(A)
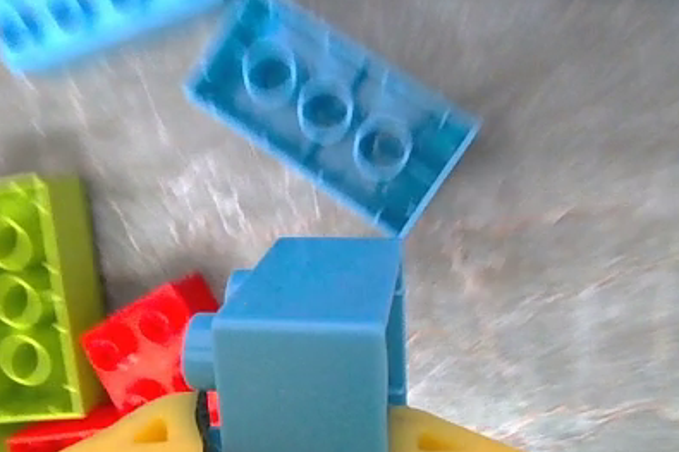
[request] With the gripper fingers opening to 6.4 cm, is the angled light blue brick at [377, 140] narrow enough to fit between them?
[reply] yes
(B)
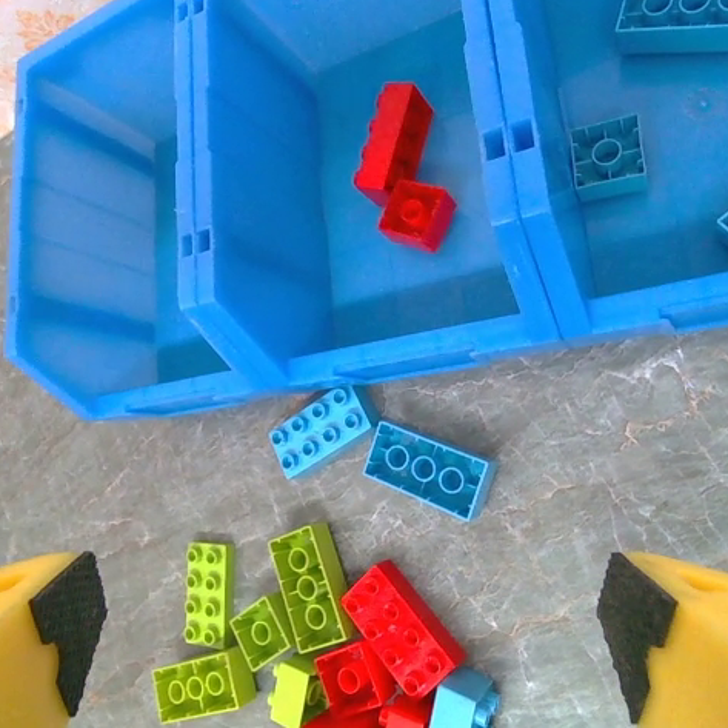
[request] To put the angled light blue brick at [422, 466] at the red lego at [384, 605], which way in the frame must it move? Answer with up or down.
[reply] down
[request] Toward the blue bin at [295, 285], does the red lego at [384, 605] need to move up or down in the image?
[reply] up
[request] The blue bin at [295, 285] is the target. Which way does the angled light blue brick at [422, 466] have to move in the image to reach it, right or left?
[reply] left
